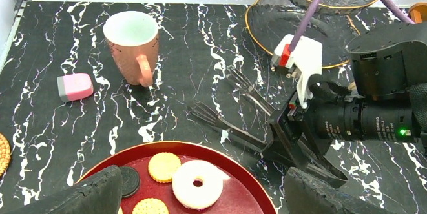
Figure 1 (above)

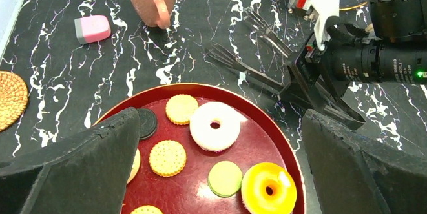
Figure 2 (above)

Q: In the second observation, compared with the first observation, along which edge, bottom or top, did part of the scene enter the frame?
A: bottom
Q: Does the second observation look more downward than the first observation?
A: yes
